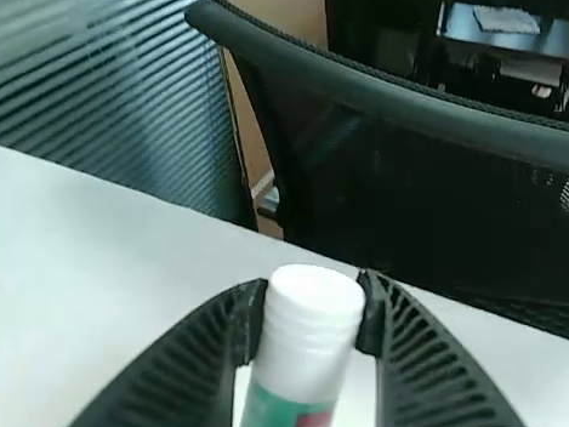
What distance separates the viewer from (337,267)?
0.457m

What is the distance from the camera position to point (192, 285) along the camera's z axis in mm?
449

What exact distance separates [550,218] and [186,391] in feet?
1.351

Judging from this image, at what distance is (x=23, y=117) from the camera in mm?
864

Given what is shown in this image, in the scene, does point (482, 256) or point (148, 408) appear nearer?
point (148, 408)

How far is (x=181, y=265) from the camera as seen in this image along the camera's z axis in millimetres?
465

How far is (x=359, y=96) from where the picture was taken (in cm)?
34.5

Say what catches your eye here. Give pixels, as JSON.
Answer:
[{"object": "dark mesh chair", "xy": [450, 160]}, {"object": "white cap", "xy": [313, 297]}]

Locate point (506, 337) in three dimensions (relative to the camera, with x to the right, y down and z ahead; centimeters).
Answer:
(16.9, 9.5, 40.6)

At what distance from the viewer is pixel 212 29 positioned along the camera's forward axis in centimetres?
39.1

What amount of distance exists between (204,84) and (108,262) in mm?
878

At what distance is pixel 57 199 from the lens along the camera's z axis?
20.78 inches

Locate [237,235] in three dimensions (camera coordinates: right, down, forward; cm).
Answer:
(-4.2, 2.0, 49.1)

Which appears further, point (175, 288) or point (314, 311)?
point (175, 288)

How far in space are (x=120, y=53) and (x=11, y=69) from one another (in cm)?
23.0

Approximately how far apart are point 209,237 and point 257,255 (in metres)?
0.049

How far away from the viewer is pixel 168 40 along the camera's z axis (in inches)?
44.20

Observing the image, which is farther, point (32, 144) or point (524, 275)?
point (32, 144)
